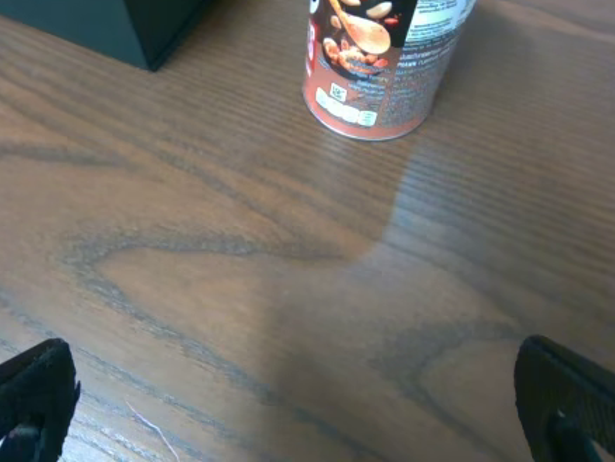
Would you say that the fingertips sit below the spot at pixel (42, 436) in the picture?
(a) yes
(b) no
b
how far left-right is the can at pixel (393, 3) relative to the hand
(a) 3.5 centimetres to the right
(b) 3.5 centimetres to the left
a
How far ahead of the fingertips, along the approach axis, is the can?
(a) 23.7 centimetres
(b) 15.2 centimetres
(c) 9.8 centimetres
c
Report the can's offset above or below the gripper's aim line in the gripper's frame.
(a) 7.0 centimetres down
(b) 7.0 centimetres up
b
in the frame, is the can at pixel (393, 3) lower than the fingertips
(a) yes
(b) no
b
